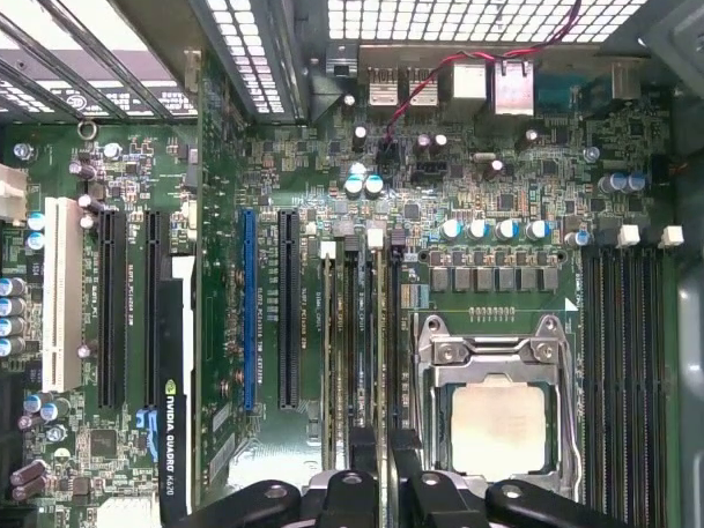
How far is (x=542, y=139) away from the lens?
22.2 cm

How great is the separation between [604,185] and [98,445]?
26.8 cm

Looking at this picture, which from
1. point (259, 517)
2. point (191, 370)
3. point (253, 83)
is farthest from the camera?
point (253, 83)

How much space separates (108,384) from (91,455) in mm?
37

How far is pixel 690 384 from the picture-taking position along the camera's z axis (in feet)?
0.699

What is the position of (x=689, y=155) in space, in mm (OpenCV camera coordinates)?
(153, -49, 206)

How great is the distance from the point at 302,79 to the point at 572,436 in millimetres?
200

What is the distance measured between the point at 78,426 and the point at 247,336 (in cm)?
9.1

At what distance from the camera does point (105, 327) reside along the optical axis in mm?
205

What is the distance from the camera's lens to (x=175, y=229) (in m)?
0.215

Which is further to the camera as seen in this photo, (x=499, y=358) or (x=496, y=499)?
(x=499, y=358)

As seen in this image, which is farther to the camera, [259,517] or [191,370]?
[191,370]

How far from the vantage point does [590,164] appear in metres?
0.222

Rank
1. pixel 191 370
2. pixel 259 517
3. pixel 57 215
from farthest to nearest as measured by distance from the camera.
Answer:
pixel 57 215
pixel 191 370
pixel 259 517

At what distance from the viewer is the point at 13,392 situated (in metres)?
0.201

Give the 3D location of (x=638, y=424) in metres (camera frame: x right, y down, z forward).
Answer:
(0.136, 0.076, 0.212)

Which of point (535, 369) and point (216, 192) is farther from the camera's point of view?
point (535, 369)

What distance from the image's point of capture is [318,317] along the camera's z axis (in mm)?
214

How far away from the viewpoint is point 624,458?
0.212m

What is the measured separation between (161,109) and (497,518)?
20.1cm

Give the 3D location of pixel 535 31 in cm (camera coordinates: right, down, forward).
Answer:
(7.2, -9.0, 17.8)

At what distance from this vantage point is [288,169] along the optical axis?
218 millimetres
